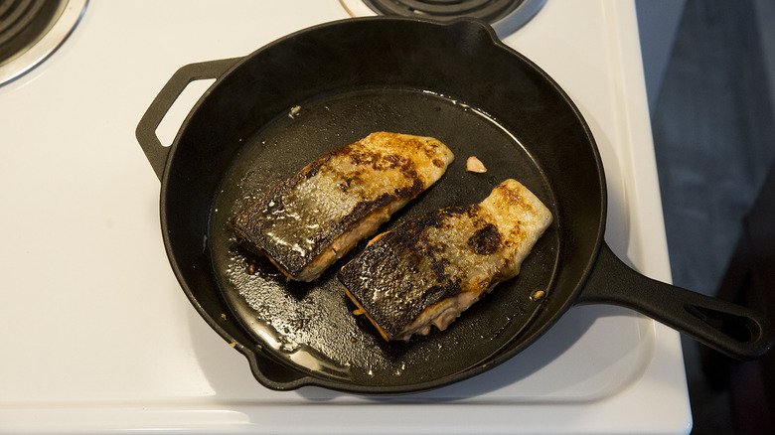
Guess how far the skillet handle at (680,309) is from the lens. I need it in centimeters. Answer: 49.1 cm
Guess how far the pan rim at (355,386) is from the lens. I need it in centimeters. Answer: 49.3 cm
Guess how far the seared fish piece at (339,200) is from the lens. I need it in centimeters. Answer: 59.8 cm
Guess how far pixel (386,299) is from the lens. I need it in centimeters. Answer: 55.3 cm
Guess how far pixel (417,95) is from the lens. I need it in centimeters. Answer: 65.9 cm
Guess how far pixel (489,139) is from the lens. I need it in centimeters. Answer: 63.8 cm
